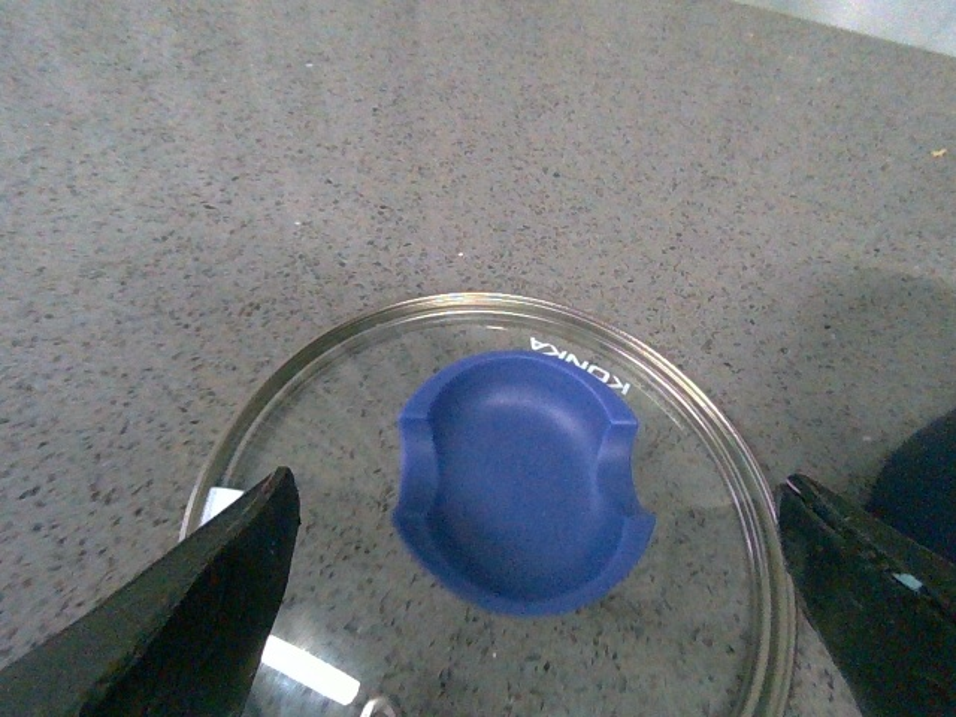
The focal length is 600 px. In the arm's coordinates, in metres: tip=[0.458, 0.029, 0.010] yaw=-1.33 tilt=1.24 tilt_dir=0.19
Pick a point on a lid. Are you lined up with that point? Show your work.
Lid: pixel (689, 635)
Spot straight below the gripper: (500, 554)
Gap right in the picture ≈ 0.059 m
Gap up in the picture ≈ -0.001 m
Picture right, in the arm's axes = (cos(yaw), sin(yaw)) = (cos(-1.33), sin(-1.33)) = (0.238, -0.971)
Picture up, in the arm's axes = (-sin(yaw), cos(yaw)) = (0.971, 0.238)
Move = gap right × picture right + gap up × picture up = 0.059 × (0.238, -0.971) + (-0.001) × (0.971, 0.238) = (0.013, -0.058) m
Target = tip + move = (0.458, 0.029) + (0.013, -0.058) = (0.471, -0.029) m
Distance to move = √(0.013² + (-0.058)²) = 0.059 m
Lined up (within 0.02 m)? 0.059 ≥ 0.02, so no
